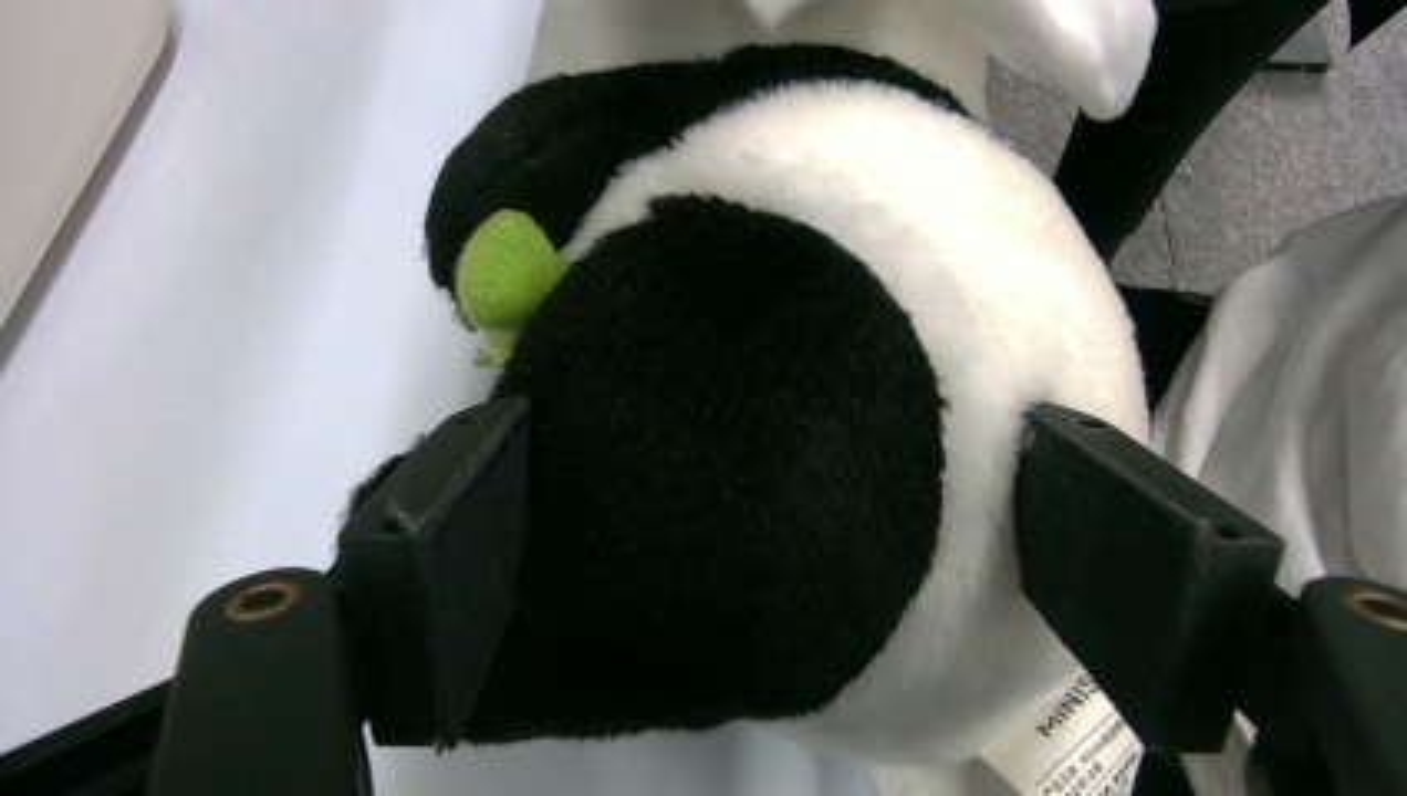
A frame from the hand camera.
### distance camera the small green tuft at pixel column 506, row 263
0.090 meters

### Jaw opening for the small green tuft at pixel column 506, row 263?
0.012 meters

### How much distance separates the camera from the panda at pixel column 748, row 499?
0.087 meters

